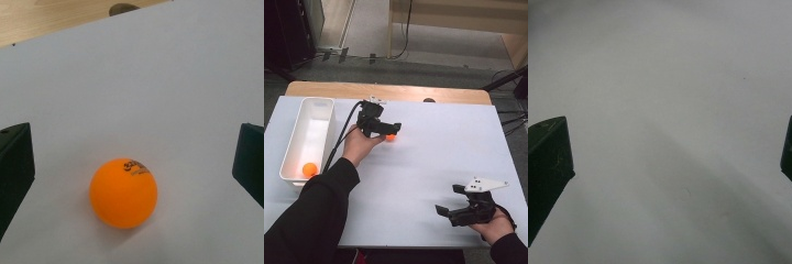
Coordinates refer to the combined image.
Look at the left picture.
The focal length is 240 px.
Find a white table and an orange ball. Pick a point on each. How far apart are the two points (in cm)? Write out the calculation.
White table: pixel (183, 83), depth: about 22.4 cm
Orange ball: pixel (123, 194), depth: about 12.7 cm
Difference in the image plane: about 10.0 cm
Depth difference = 22.4 - 12.7 = 9.7 cm
Straight-line distance = sqrt(difference in the image plane^2 + depth difference^2) = sqrt(10.0^2 + 9.7^2) = 13.9 cm
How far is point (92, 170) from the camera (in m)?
0.168
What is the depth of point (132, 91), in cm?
20.9
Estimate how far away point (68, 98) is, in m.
0.194
